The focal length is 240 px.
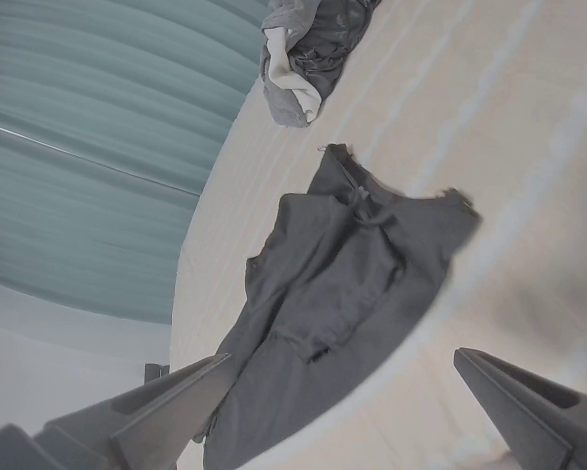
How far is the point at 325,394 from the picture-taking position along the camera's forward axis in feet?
0.577

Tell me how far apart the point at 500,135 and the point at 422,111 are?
79mm

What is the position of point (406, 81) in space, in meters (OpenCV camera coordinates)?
(0.108, -0.157, 0.199)

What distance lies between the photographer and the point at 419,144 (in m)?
0.169

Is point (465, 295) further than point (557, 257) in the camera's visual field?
Yes

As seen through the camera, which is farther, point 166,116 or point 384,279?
point 166,116

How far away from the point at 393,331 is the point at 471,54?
0.233 m

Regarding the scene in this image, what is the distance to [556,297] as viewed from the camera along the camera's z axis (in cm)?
7.0

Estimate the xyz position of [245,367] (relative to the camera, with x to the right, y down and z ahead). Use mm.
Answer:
(-73, 186, 318)

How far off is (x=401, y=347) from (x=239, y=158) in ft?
2.402

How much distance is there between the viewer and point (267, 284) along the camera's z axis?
30.1 cm

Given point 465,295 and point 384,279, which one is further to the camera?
point 384,279

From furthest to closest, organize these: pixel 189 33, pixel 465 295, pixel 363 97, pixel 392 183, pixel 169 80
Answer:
pixel 169 80, pixel 189 33, pixel 363 97, pixel 392 183, pixel 465 295

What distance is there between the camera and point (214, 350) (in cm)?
49.1

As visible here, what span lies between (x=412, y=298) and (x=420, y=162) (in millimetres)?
105

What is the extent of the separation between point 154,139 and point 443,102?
1.751 m

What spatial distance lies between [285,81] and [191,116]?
4.563ft

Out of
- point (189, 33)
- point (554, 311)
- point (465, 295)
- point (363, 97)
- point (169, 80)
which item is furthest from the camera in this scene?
point (169, 80)

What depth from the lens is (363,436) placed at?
144 mm

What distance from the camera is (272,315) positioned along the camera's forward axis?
274mm

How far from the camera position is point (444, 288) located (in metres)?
0.126

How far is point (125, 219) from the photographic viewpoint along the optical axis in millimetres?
1709

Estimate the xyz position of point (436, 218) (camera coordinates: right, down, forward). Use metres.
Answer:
(0.086, -0.010, 0.129)
